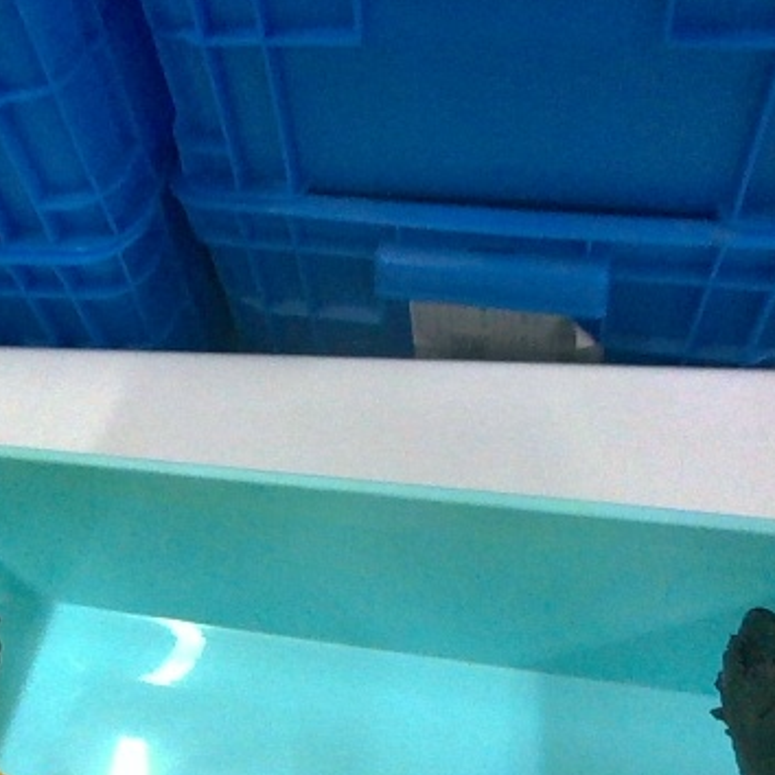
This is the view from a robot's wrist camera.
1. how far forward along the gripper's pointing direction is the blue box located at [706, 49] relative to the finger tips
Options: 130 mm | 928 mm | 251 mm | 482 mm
251 mm
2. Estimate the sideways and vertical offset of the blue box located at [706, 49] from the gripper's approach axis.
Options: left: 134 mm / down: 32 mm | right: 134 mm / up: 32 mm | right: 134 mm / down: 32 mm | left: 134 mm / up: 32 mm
right: 134 mm / up: 32 mm
